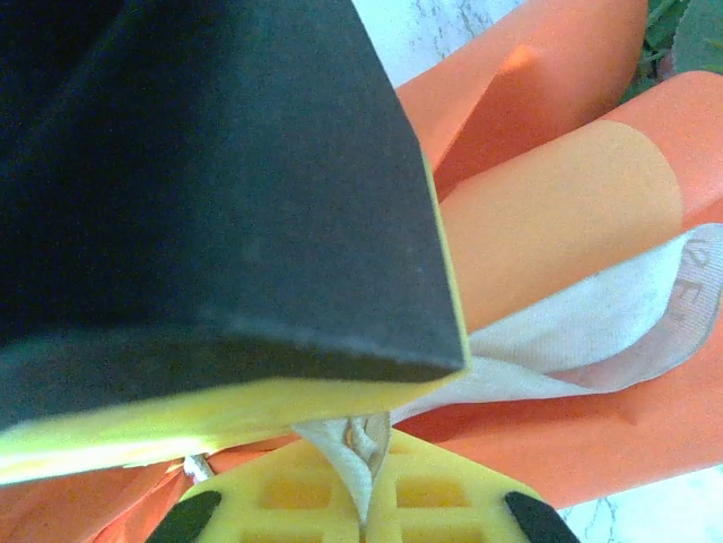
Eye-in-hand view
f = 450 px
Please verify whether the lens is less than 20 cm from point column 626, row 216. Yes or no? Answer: Yes
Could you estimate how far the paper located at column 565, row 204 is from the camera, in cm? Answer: Around 10.5 cm
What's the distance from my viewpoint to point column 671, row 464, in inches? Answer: Around 4.7 in
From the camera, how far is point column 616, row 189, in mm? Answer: Around 105 mm
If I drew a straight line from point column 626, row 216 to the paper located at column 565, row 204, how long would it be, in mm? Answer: Around 15 mm
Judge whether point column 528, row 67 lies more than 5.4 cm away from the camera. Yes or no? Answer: Yes
